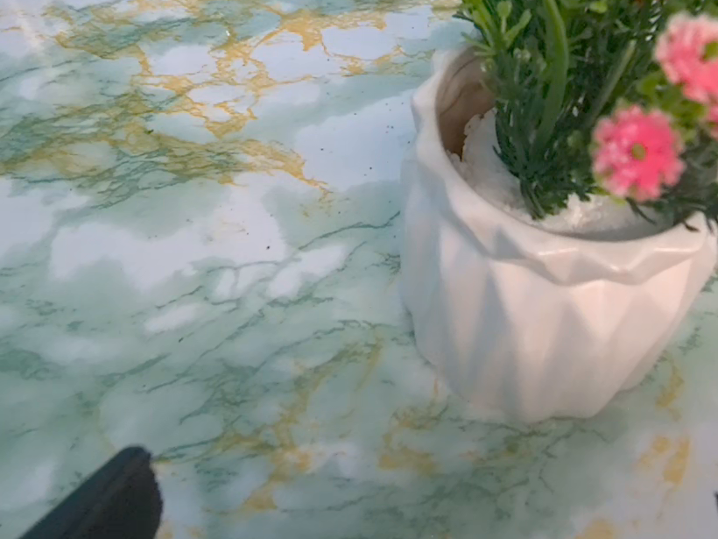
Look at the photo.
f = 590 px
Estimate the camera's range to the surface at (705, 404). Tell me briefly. It's roughly 0.186m from the lens.
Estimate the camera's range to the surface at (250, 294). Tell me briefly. It's roughly 0.219m from the lens.
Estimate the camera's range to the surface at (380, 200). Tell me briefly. It's roughly 0.235m from the lens.
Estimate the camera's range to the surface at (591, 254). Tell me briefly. It's roughly 0.126m from the lens.
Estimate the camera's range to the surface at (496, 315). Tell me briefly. It's roughly 0.149m from the lens.
